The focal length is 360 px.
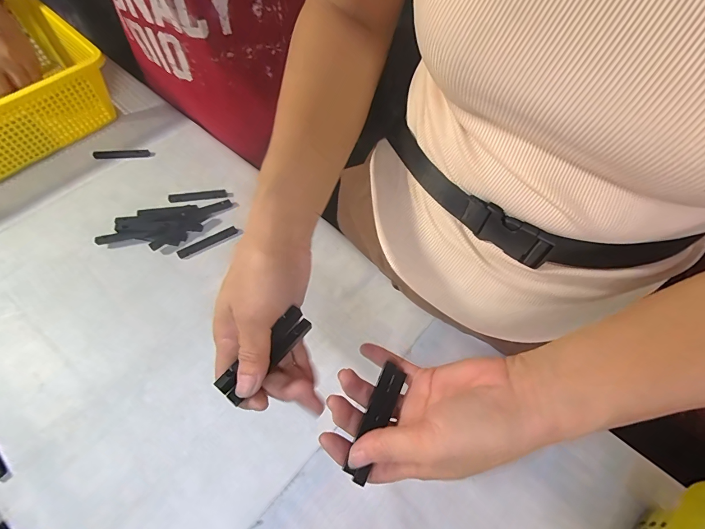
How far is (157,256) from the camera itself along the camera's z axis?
0.449 metres

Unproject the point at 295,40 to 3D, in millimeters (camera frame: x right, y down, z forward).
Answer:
(-46, -181, 292)

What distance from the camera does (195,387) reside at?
381 millimetres

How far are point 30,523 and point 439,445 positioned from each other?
0.377 metres

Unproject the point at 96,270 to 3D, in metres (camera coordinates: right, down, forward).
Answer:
(-0.312, 0.007, 0.439)

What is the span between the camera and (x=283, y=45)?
42.5 centimetres

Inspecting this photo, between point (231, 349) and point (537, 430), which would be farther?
point (231, 349)

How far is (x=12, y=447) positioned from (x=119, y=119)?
45.4cm

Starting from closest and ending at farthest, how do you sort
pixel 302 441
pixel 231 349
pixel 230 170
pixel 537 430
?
pixel 537 430
pixel 231 349
pixel 302 441
pixel 230 170

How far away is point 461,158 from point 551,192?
6.0cm

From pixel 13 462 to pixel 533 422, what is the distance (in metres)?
0.455

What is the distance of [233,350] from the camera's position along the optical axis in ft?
0.785

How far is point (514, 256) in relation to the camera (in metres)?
0.261

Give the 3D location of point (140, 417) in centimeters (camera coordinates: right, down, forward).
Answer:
(-21.4, 15.4, 36.4)

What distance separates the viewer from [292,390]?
0.243m

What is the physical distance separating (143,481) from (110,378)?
111mm

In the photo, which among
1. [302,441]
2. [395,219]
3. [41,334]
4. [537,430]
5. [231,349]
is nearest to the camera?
[537,430]

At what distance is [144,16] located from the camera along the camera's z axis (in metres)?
0.395

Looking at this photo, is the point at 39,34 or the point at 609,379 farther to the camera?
the point at 39,34

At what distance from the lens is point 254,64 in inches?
16.85

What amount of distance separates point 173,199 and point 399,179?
33.6 centimetres

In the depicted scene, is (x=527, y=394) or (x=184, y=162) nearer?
(x=527, y=394)

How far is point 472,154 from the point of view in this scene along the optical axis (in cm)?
23.9
